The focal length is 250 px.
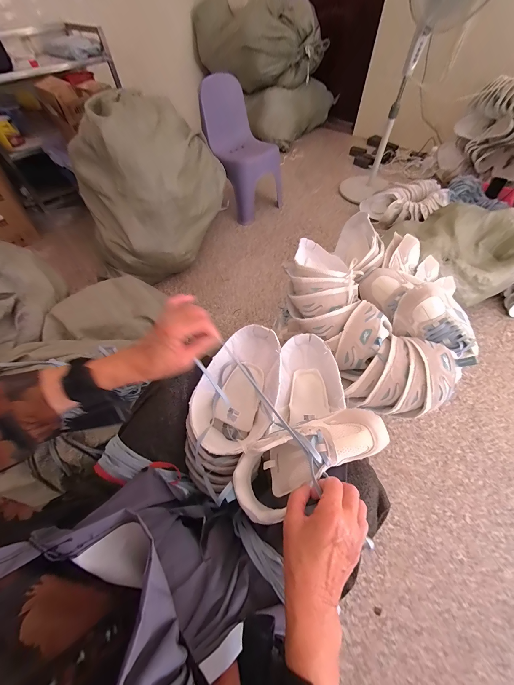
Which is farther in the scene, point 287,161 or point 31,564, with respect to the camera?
point 287,161

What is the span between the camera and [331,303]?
55.2 centimetres

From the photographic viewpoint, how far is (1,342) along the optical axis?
0.712 metres

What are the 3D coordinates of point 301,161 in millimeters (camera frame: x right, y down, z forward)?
(305, -1252, 1735)

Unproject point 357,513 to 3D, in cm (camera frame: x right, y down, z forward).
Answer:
(11.6, 19.8, 29.0)

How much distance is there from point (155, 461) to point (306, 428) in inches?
10.42

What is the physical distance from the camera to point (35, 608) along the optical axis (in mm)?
193

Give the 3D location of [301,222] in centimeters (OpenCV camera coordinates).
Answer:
(25.5, -68.5, 142.8)

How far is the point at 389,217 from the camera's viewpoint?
1.268m

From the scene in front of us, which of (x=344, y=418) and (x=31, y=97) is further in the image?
(x=31, y=97)

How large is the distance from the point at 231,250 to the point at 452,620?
1.507 meters

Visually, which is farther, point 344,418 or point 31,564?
point 344,418

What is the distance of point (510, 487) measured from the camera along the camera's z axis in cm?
75.5

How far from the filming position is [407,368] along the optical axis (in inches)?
18.45

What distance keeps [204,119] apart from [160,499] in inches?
54.10

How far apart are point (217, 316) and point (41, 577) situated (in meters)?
0.989

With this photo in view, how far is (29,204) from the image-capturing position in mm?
1445

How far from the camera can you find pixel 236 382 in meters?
0.482

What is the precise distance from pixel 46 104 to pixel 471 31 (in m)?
2.323

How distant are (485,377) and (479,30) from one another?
1.844 meters

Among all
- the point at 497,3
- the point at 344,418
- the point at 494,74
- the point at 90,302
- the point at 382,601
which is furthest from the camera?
the point at 494,74

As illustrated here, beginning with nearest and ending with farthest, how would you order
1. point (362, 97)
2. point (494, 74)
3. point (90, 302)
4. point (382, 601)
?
1. point (382, 601)
2. point (90, 302)
3. point (494, 74)
4. point (362, 97)

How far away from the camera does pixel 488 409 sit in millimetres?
884
